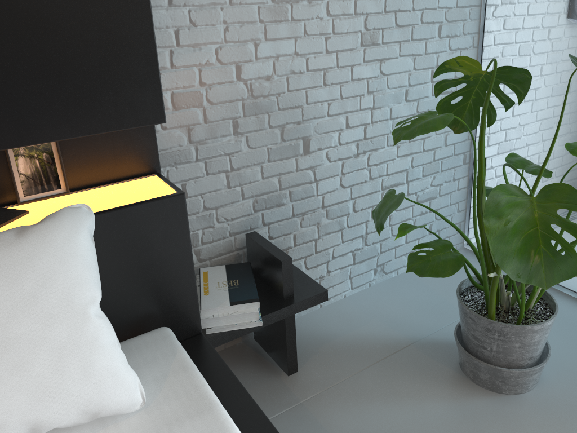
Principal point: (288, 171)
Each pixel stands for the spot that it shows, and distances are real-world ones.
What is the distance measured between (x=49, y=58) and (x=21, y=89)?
0.10 meters

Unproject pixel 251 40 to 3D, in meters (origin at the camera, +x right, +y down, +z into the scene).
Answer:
(-0.12, -0.43, 1.62)

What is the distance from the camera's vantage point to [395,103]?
2.04 meters

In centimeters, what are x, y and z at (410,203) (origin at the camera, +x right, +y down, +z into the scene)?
(55, 14, 224)

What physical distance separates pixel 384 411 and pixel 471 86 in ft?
3.54

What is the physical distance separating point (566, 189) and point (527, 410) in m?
0.85

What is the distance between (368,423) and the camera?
152 centimetres

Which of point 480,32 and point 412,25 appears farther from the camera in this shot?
point 480,32

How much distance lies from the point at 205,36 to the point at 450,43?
1121 millimetres

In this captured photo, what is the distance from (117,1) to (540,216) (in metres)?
1.09

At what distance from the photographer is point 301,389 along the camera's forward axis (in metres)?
1.67

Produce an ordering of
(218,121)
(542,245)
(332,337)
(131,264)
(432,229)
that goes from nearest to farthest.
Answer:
(542,245), (131,264), (218,121), (332,337), (432,229)

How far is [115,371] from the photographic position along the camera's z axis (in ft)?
3.24

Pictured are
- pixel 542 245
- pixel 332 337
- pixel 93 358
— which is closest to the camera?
pixel 93 358

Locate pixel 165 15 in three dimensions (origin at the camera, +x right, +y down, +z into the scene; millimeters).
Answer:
(-360, -458, 1456)

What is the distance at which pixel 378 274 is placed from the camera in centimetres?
225

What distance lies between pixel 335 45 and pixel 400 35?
32 cm

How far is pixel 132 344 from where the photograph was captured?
1.25 metres

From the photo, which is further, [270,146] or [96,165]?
[270,146]

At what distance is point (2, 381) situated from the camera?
880 mm

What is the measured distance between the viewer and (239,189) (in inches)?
68.6

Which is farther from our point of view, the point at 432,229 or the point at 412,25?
the point at 432,229

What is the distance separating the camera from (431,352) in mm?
1808
